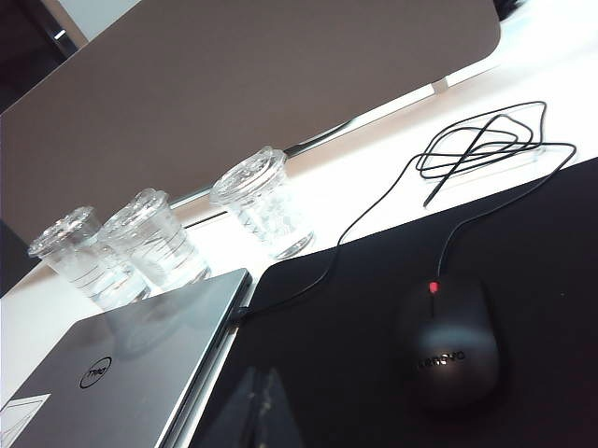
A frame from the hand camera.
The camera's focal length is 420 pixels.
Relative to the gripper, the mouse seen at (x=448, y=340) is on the right.
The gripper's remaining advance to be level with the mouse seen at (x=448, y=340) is 11.1 cm.
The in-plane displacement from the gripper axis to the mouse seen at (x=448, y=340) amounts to 8.9 cm to the right and 10.2 cm down.
